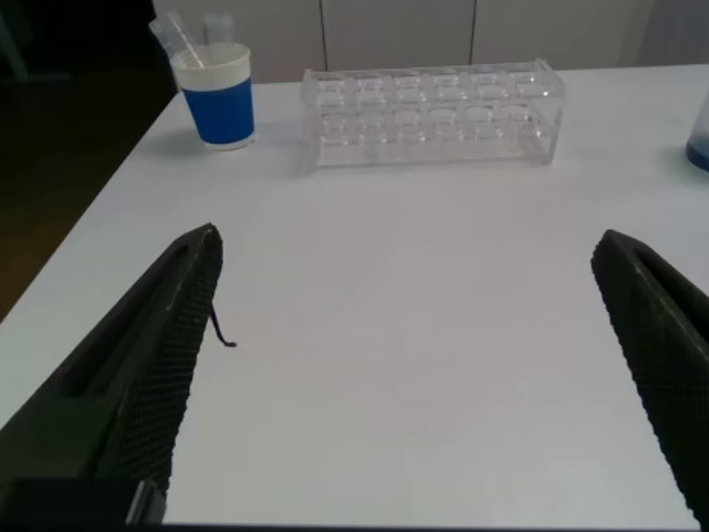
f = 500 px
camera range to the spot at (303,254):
388 mm
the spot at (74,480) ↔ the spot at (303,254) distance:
329 mm
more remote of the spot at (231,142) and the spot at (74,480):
the spot at (231,142)
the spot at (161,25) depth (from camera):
473 mm
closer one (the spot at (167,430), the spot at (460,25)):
the spot at (167,430)
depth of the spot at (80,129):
2449 mm
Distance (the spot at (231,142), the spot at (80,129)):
2354 mm
